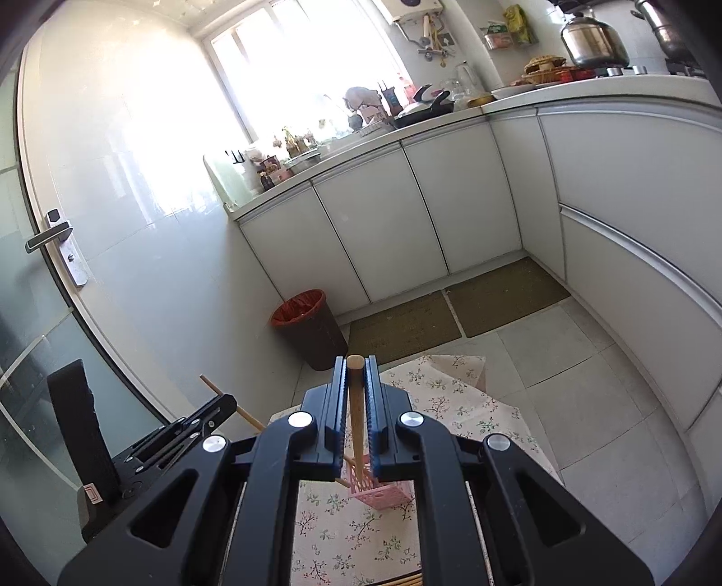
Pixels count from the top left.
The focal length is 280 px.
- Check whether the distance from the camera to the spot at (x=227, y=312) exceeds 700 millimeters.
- yes
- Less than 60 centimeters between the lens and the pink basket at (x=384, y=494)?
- yes
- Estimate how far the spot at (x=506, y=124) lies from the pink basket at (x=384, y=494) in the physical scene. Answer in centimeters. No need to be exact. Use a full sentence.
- Measured in 3D, the distance from the pink basket at (x=384, y=494) to the spot at (x=506, y=124) is 115 centimeters.
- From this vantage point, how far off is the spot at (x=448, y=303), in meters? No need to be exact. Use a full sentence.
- The z-distance from the camera to the spot at (x=448, y=303) is 1.23 meters.
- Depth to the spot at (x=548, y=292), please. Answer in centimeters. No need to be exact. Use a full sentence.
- Measured from the camera, the spot at (x=548, y=292) is 96 centimeters away.
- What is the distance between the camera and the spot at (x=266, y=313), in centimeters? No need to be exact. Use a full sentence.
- Relative to the camera, the spot at (x=266, y=313) sits at a depth of 119 centimeters.
